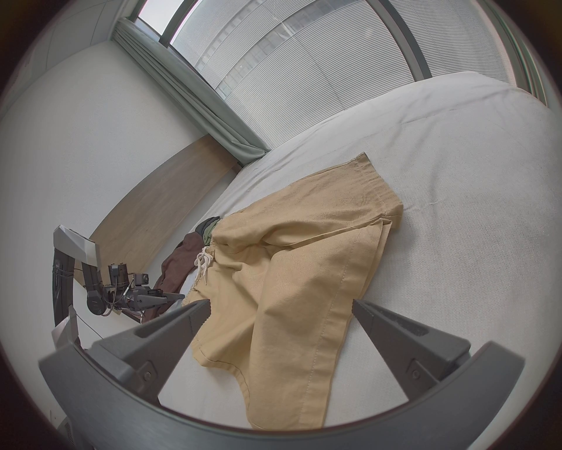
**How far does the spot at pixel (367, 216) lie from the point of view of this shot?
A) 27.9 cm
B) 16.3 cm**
B

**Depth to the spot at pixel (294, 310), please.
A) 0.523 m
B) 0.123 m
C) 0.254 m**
B

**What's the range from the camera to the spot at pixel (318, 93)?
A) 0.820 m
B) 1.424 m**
A

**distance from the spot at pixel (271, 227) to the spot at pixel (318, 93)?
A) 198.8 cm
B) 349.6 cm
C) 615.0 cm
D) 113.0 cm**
D

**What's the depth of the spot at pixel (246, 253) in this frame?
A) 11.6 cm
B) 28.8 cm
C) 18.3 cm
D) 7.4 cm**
B

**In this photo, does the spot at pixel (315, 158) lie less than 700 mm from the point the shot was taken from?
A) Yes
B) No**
A

